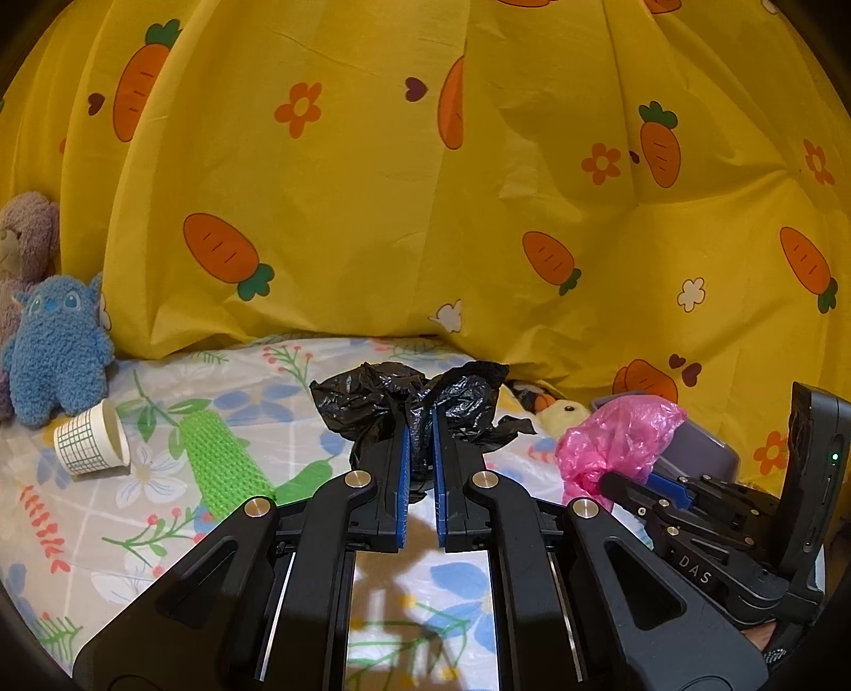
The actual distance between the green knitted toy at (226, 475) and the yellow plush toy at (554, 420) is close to 48.3 cm.
